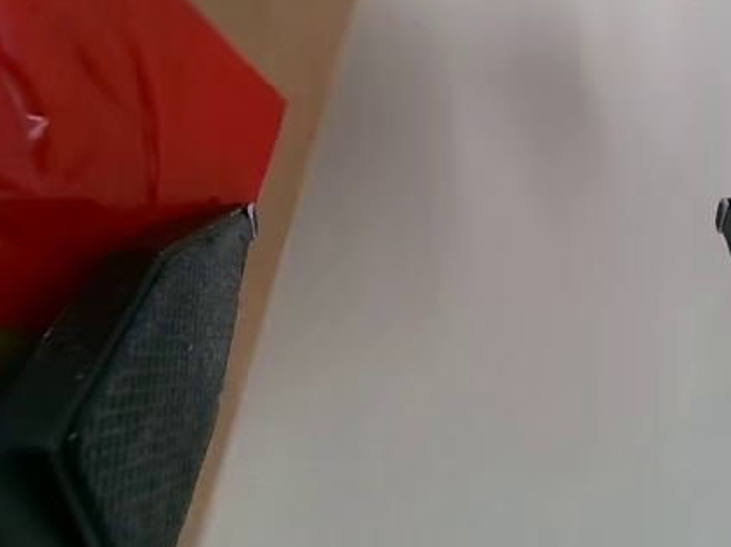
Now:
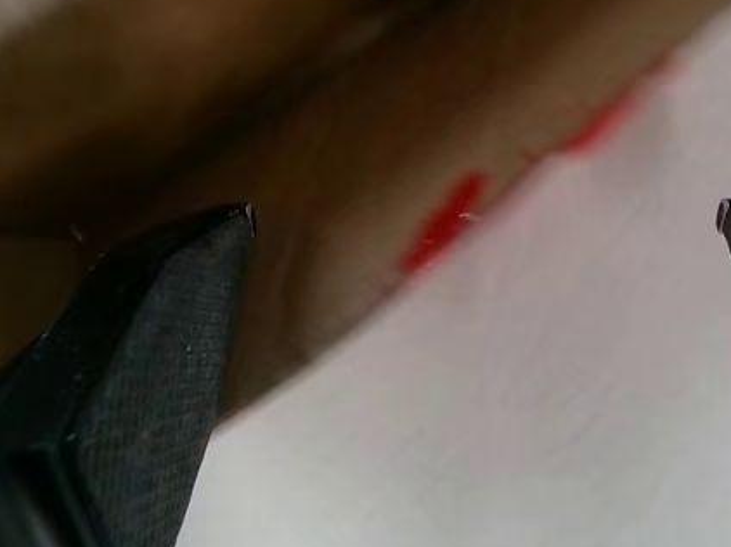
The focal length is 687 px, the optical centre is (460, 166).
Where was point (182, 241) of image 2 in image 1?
on the gripper
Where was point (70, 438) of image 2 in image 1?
on the gripper
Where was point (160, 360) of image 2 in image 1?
on the gripper
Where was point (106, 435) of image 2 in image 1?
on the gripper
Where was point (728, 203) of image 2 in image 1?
on the gripper
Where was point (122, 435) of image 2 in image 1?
on the gripper
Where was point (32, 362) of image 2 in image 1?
on the gripper
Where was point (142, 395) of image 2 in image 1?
on the gripper
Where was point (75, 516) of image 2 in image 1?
on the gripper
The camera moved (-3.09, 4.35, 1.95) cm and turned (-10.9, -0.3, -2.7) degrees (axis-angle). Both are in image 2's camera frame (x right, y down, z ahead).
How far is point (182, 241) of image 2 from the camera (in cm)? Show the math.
In image 1: it moves with the camera, so can't triangulate
Estimated depth ≈ 8.0 cm
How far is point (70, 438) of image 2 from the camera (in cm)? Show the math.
In image 1: it moves with the camera, so can't triangulate
Estimated depth ≈ 5.6 cm
